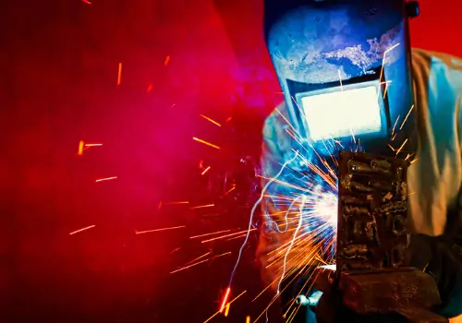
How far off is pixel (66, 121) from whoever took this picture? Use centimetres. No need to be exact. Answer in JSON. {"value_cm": 120}
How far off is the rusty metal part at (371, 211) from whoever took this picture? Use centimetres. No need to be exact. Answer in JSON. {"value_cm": 81}
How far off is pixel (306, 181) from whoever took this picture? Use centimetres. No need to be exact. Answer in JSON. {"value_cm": 104}
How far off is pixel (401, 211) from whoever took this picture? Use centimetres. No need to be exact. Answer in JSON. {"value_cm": 83}
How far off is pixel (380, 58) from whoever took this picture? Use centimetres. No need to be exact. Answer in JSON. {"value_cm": 90}
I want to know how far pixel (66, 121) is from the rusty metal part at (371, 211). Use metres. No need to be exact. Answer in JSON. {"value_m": 0.65}
